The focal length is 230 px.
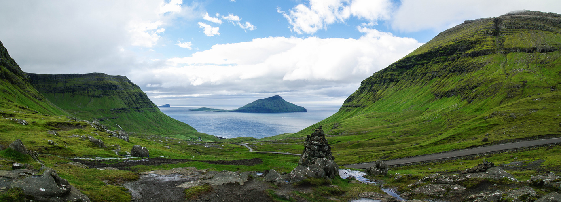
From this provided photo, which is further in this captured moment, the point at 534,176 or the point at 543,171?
the point at 543,171

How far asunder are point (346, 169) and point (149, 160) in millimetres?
47192

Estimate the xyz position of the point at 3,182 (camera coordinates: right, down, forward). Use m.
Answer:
(-22.90, 6.70, 18.80)

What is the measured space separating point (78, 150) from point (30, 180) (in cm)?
3821

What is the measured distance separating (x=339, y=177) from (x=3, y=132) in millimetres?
78096

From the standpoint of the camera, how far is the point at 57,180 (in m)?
20.2

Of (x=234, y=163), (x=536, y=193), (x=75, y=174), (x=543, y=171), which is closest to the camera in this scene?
(x=536, y=193)

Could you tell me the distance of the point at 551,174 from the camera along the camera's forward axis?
96.7 feet

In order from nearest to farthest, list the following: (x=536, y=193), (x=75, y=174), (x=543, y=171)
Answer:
(x=536, y=193) < (x=75, y=174) < (x=543, y=171)

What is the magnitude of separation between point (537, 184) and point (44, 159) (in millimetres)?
68785

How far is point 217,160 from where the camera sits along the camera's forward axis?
66312mm

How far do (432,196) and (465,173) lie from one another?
8.66 m

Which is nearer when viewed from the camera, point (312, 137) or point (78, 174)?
point (78, 174)

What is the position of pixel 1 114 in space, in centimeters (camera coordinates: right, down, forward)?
(-9505, 476, 7756)

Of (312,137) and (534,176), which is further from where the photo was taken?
(312,137)

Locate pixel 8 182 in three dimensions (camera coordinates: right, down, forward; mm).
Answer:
(-22598, 6743, 18906)

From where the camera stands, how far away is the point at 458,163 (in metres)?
60.2

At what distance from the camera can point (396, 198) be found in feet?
110

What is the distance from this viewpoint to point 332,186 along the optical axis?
36312 millimetres

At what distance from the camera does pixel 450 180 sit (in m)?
33.5

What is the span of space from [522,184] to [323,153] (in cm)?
2955

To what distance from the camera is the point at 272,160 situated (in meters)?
70.8

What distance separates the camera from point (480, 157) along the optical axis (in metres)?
63.0
